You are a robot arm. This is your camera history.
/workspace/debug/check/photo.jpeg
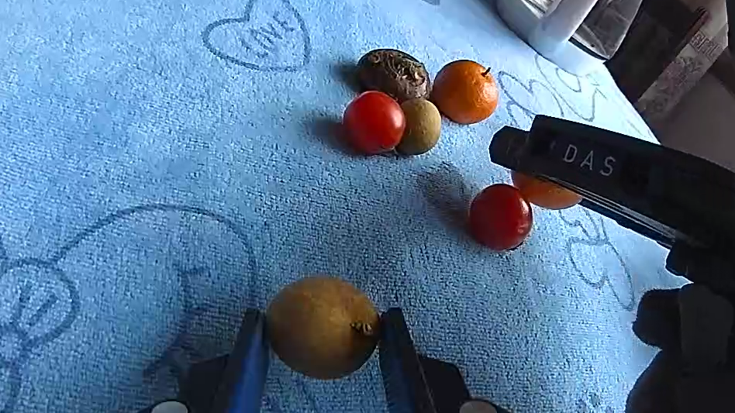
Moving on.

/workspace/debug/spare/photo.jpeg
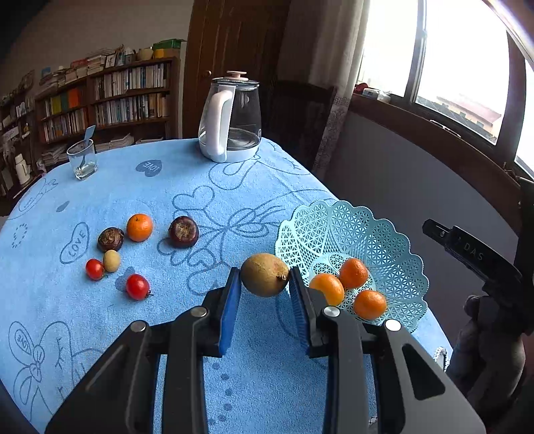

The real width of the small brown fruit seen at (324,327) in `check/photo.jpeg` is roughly 2.7cm.
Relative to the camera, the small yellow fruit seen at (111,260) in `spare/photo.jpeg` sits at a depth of 19.9cm.
